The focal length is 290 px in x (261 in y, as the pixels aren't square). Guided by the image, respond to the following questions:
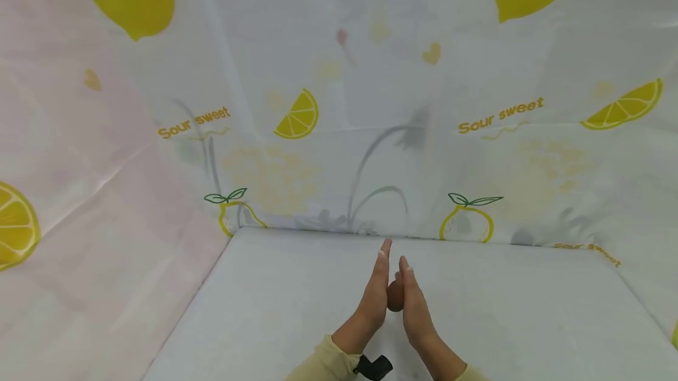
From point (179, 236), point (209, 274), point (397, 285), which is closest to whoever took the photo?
point (397, 285)

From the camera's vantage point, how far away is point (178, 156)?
2.090 ft

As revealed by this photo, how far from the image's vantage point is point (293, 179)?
66.8 centimetres

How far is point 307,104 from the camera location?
0.546 m

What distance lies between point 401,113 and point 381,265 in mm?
315

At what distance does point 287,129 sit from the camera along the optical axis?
584 mm

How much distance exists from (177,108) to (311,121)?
0.268m

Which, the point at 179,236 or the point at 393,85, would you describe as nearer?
the point at 393,85

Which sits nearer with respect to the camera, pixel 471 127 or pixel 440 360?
pixel 440 360

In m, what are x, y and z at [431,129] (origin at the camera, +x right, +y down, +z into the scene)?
(0.182, -0.133, 0.562)

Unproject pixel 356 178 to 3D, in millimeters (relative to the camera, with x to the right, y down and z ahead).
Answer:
(39, -31, 644)

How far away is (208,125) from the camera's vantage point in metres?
0.613

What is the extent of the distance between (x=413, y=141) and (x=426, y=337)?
391 mm

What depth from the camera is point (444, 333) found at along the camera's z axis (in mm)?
549

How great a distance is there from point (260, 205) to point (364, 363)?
481mm

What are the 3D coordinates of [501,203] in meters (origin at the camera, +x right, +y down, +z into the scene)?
(0.381, 0.033, 0.657)

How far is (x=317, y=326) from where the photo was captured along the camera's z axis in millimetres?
583

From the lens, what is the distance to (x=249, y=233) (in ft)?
2.715

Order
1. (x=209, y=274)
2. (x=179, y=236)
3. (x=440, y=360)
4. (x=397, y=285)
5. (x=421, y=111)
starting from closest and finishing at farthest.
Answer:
1. (x=440, y=360)
2. (x=397, y=285)
3. (x=421, y=111)
4. (x=179, y=236)
5. (x=209, y=274)

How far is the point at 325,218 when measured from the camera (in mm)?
737

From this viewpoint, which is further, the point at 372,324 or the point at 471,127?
the point at 471,127

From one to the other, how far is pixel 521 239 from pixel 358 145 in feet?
1.646

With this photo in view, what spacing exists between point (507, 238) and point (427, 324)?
44.1cm
